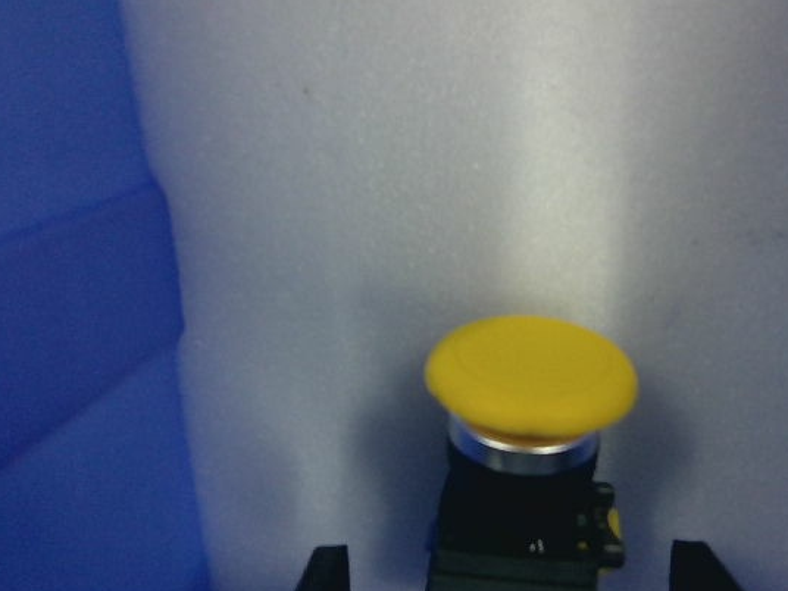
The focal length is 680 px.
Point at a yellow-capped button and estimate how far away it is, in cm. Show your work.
Location: (537, 381)
Edges: (431, 354), (632, 404)
Apparent size = √((632 - 431)² + (404 - 354)²) = 207 px
Real size ≈ 3.8 cm
Distance = focal length × real size / apparent size = 680 × 3.8 / 207 = 12.5 cm
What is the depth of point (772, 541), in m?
0.16
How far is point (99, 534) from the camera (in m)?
0.13
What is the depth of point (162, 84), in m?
0.13
